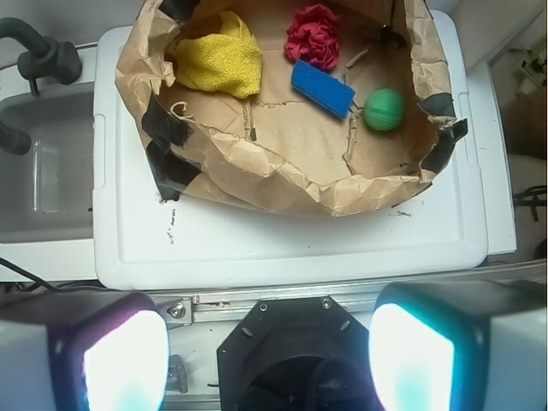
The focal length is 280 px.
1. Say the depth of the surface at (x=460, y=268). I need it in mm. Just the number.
300
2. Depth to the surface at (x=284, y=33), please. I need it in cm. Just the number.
30.2
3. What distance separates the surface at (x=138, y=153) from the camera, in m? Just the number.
0.312
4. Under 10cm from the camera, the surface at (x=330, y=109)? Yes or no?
no
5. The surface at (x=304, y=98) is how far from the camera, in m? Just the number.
0.301
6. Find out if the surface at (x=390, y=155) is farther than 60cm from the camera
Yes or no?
no
